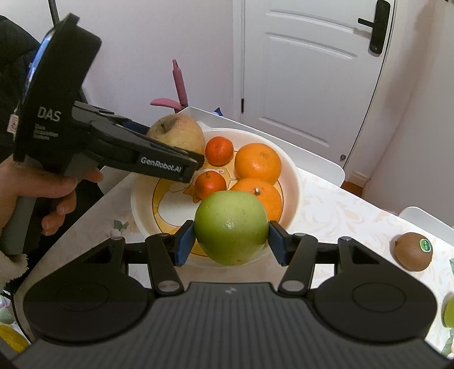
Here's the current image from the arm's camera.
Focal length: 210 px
**Question:** If pixel size alone were used to judge real size, would that method overestimate or underestimate the green apple seen at (x=231, y=227) relative to the russet apple seen at (x=177, y=133)?
**Answer:** overestimate

**Question:** When a scanner sweeps this picture from top to bottom, does it reach the russet apple seen at (x=177, y=133) later than the green apple seen at (x=231, y=227)?
**Answer:** no

**Question:** First claim: the green apple seen at (x=231, y=227) is nearer the camera than the russet apple seen at (x=177, y=133). Second claim: the russet apple seen at (x=177, y=133) is nearer the camera than the green apple seen at (x=231, y=227). Which is false, the second claim or the first claim?
**Answer:** the second claim

